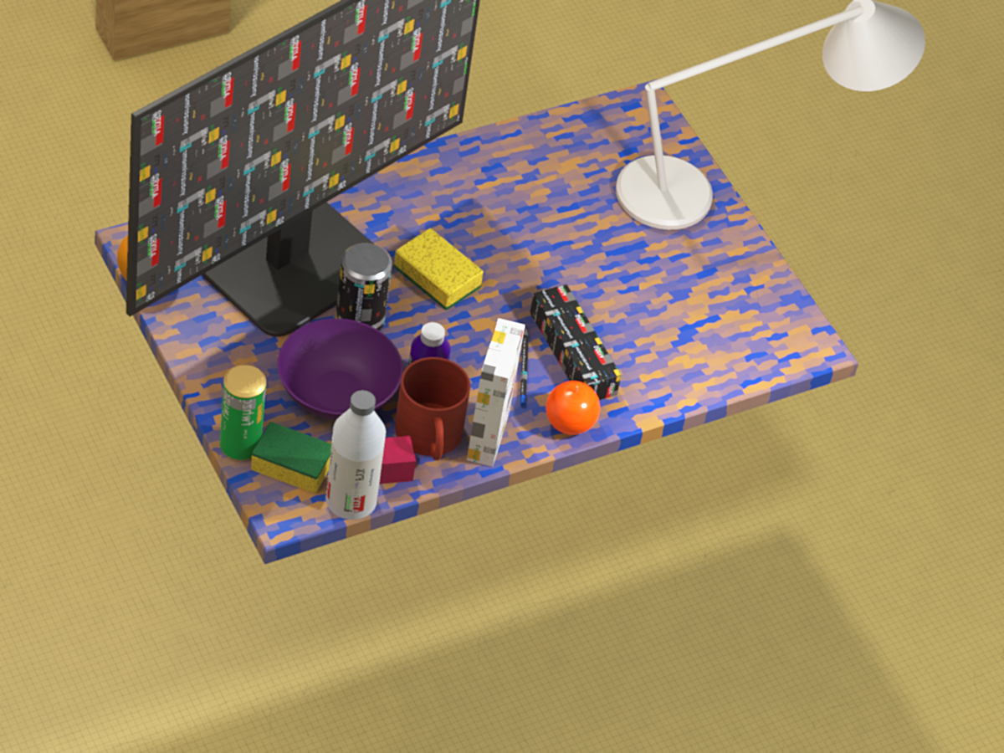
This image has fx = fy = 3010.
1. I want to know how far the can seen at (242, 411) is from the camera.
Somewhere near 3.77 m.
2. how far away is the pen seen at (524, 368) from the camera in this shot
Maybe 3.99 m.
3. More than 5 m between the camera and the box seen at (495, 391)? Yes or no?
No.
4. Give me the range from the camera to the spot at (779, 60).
Maybe 5.60 m.
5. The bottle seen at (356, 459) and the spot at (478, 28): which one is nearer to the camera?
The bottle seen at (356, 459), by the look of it.
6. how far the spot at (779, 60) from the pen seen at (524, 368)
Close to 1.78 m.
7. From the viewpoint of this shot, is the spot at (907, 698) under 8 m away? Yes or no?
Yes.
